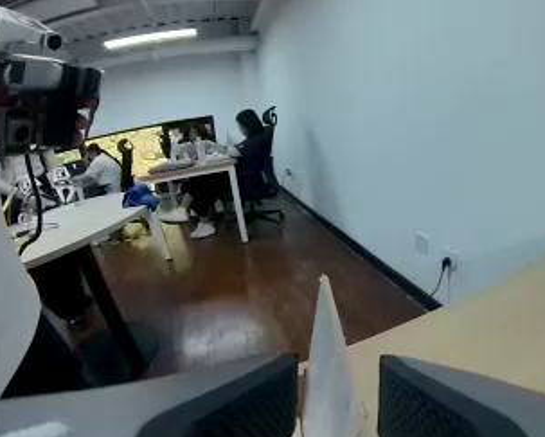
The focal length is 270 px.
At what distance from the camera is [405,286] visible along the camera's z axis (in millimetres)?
1345

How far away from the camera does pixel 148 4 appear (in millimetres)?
2682

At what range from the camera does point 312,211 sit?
2.82m

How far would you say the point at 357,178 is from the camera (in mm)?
1710

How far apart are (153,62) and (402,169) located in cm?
497.8

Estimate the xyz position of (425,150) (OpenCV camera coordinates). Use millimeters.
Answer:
(645, -303, 1024)

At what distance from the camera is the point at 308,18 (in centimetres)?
196.2

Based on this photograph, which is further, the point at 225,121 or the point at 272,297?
the point at 225,121

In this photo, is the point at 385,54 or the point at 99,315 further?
the point at 99,315

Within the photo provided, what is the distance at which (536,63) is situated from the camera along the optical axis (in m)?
0.47

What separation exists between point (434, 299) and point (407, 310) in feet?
0.53

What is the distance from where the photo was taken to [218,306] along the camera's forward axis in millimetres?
1590

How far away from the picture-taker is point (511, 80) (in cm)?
56.3

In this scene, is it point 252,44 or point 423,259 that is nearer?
point 423,259

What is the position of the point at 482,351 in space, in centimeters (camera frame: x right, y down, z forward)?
(19.7, 13.2, 19.5)

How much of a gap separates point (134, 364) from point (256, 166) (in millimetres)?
1782

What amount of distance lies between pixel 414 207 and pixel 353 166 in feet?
2.13
